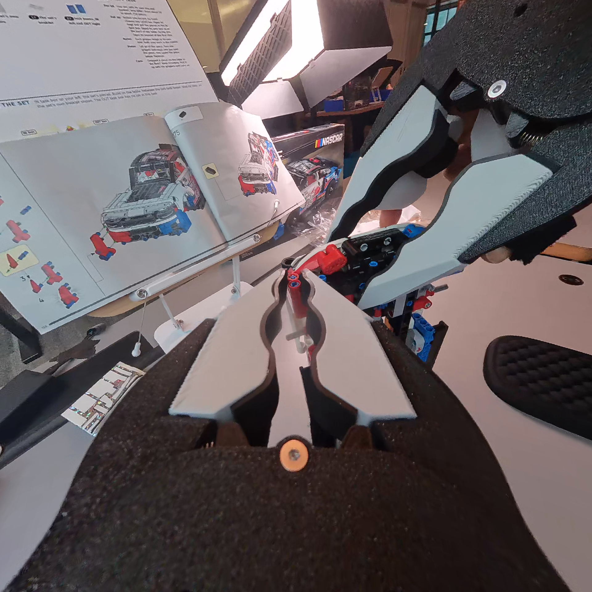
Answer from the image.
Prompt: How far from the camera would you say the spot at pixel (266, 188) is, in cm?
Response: 44.0 centimeters

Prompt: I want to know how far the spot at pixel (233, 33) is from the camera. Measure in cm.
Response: 350.0 centimeters

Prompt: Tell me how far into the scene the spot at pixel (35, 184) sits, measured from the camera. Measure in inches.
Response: 10.8 inches

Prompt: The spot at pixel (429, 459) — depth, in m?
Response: 0.055 meters

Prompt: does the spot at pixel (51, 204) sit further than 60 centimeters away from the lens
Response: No

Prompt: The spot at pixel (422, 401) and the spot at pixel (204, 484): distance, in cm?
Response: 5.6 centimeters

